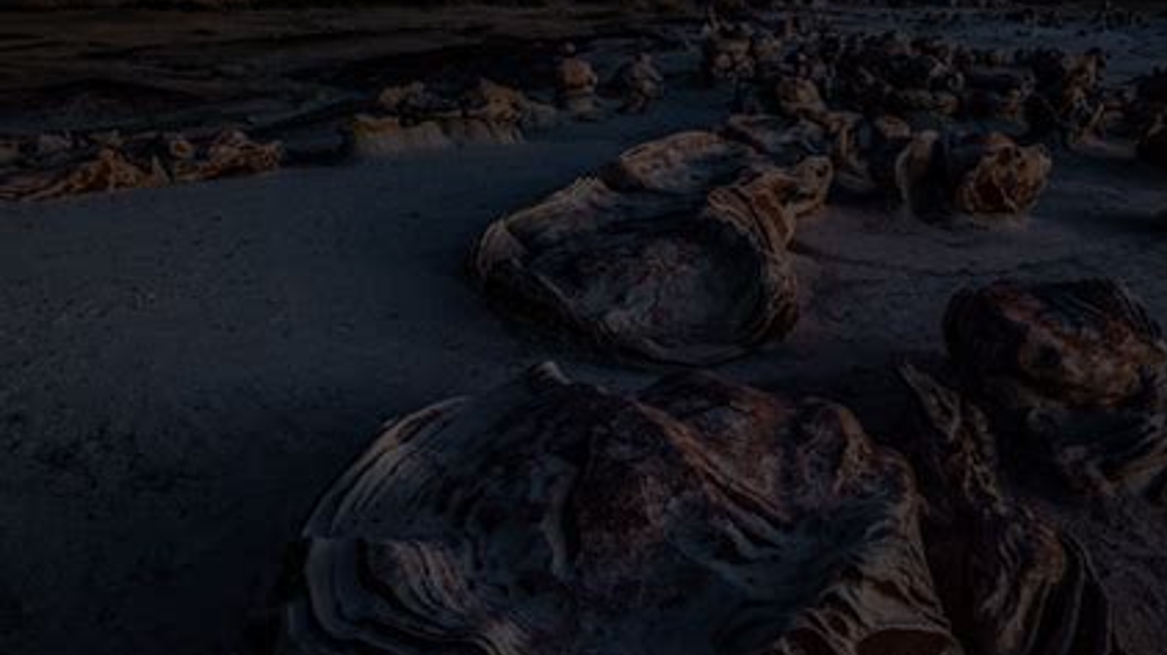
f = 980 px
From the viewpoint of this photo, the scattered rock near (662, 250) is 2.80 m away.
